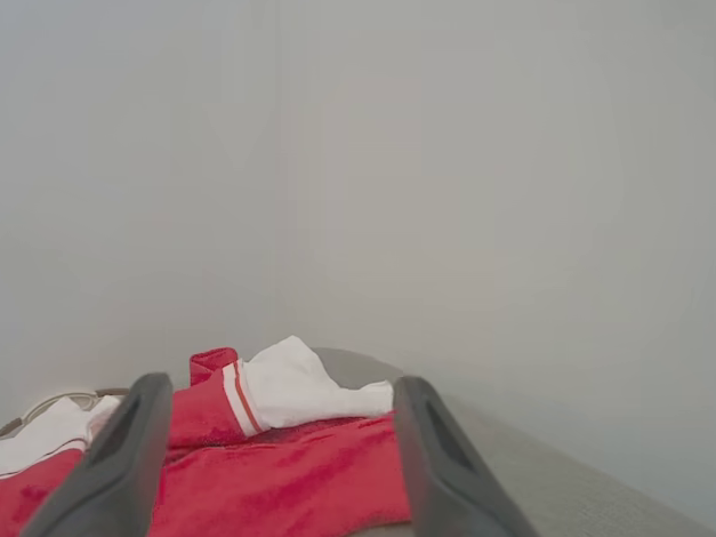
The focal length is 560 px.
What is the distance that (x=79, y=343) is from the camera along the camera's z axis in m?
0.853

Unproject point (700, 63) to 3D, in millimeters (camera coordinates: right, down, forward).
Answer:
(241, -143, 451)

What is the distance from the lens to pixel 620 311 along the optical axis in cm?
53.2

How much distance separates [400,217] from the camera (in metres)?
0.719

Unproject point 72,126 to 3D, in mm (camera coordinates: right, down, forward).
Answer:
(-415, -210, 804)

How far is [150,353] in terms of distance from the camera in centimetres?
92.3

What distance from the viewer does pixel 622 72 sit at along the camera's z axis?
0.492m

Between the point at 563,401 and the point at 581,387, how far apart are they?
27mm

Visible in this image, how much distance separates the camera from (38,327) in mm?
812

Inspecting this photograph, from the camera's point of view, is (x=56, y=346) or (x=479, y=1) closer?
(x=479, y=1)

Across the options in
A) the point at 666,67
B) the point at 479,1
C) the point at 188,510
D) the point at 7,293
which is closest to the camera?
the point at 188,510

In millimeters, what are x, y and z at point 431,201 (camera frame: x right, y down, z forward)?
(81, -75, 676)

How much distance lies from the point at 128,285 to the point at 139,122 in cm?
25.2

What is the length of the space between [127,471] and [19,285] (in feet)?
2.800

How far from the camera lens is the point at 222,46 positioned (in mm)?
915

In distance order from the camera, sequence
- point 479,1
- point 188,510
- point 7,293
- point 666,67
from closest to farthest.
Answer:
1. point 188,510
2. point 666,67
3. point 479,1
4. point 7,293

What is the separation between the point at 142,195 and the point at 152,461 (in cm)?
86.0

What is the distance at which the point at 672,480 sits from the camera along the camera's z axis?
523mm

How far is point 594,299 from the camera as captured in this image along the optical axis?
549 millimetres

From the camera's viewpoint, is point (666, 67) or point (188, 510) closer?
point (188, 510)

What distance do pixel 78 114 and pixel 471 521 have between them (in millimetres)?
883

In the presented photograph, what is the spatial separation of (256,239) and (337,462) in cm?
69.0

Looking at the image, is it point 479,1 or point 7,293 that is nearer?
point 479,1
